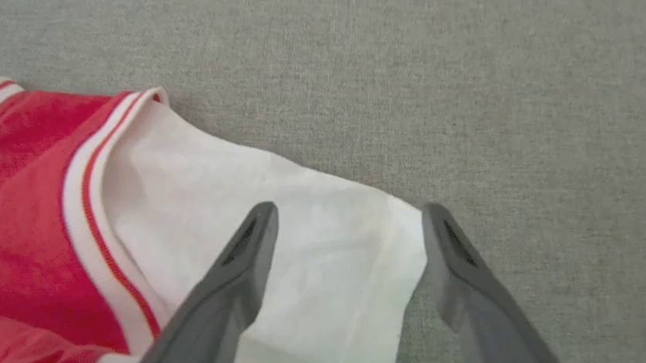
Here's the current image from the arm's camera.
In three-dimensional space, how far apart are the spot at pixel x=49, y=339 and the spot at pixel x=520, y=219? Use centimeters.

16.5 cm

Can you measure the spot at pixel x=333, y=27 to the spot at pixel x=61, y=205? Use centimeters.

13.2 cm

Give an estimate of the distance between the spot at pixel x=201, y=221 and the spot at pixel x=176, y=160. Use centimeters.

2.7 cm

Please tell me the depth of the spot at pixel x=61, y=205 as seen from the camera. Use centimeters.

13.4 cm

Please report the distance between the lens and the spot at pixel x=201, y=221. Use centimeters.

14.2 cm

